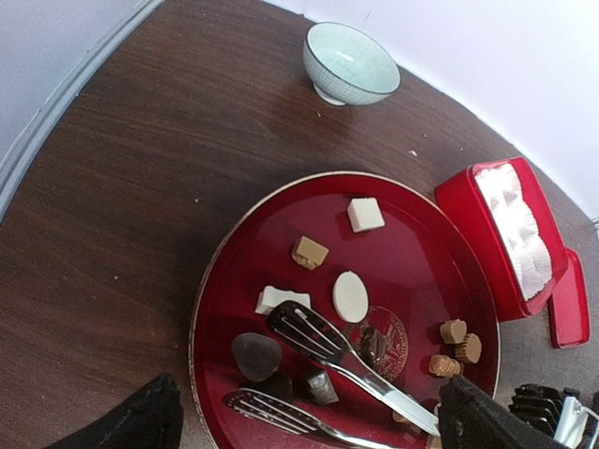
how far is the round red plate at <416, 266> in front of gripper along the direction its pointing 0.196 m.
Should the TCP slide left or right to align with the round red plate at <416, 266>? Right.
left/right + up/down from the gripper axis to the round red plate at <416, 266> Right by 0.104 m, then down by 0.064 m.
